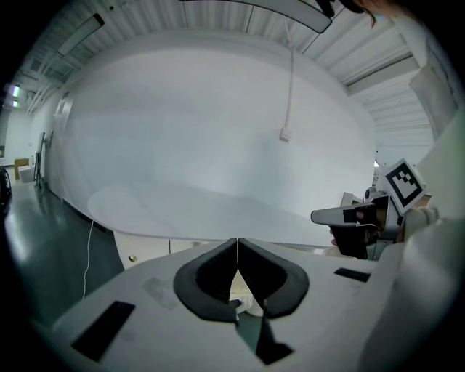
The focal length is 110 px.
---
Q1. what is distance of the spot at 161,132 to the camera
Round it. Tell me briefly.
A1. The depth is 69 centimetres.

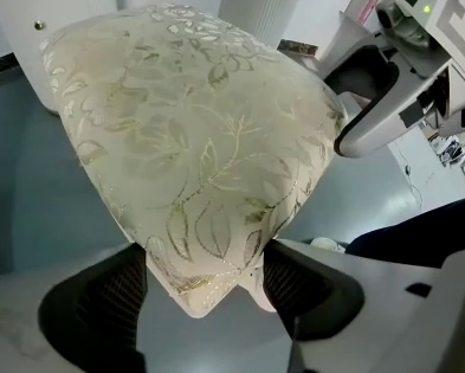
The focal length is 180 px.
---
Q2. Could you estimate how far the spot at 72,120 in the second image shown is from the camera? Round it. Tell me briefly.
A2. Looks like 9 centimetres.

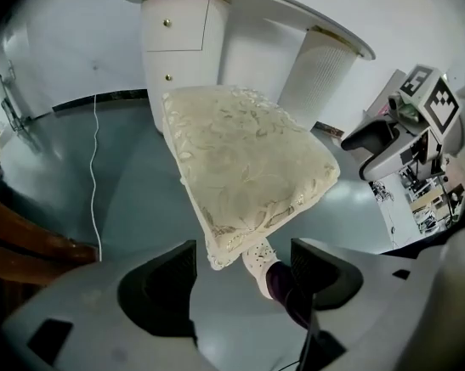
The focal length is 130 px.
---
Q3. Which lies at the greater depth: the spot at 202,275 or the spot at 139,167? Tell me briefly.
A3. The spot at 139,167 lies farther out.

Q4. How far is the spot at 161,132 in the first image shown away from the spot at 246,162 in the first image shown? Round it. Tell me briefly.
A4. ~69 centimetres

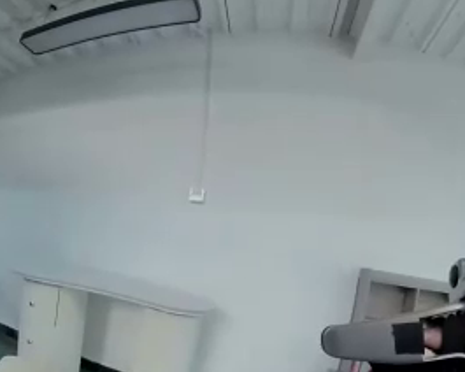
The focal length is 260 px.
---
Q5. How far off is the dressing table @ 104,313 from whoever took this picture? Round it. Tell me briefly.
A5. 145 centimetres from the camera.

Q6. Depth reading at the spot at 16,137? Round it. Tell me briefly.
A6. Looks like 186 centimetres.

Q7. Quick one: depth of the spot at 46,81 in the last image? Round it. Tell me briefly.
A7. I'd say 200 centimetres.

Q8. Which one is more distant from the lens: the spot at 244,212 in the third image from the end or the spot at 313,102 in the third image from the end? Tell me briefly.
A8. The spot at 313,102 in the third image from the end lies farther out.

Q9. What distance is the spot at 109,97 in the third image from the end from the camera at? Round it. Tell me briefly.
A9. That's 10 centimetres.

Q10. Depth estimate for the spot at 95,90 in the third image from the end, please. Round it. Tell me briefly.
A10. About 10 centimetres from the camera.

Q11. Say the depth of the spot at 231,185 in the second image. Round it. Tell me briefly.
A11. Its depth is about 11 centimetres.

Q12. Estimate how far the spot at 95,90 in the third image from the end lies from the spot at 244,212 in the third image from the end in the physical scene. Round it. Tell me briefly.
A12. roughly 14 centimetres

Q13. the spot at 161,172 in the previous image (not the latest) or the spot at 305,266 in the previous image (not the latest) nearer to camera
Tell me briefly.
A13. The spot at 305,266 in the previous image (not the latest) is nearer.

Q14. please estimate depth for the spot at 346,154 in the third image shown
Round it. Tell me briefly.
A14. 95 centimetres from the camera.

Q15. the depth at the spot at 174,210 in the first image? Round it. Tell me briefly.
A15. 39 centimetres.

